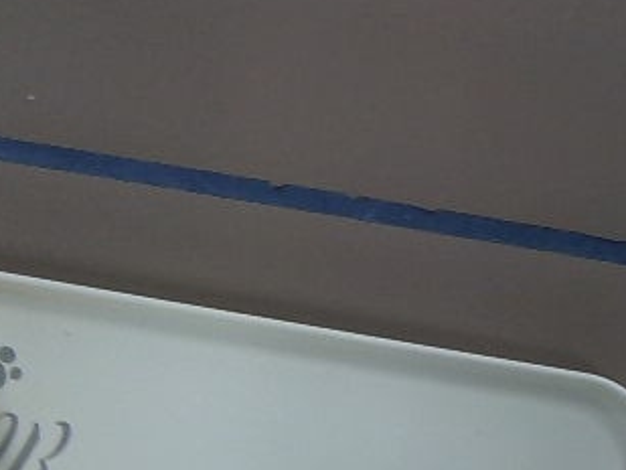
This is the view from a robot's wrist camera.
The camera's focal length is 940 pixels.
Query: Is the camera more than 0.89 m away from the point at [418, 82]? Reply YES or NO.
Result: NO
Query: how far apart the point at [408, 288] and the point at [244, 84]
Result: Approximately 0.11 m
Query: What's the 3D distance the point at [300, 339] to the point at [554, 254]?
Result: Approximately 0.11 m
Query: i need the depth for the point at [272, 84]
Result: Approximately 0.40 m
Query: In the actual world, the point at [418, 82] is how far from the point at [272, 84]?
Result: Approximately 0.06 m
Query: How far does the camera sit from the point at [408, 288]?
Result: Approximately 0.38 m
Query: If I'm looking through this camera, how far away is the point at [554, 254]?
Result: Approximately 0.38 m
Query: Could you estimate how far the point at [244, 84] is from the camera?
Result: Approximately 0.40 m
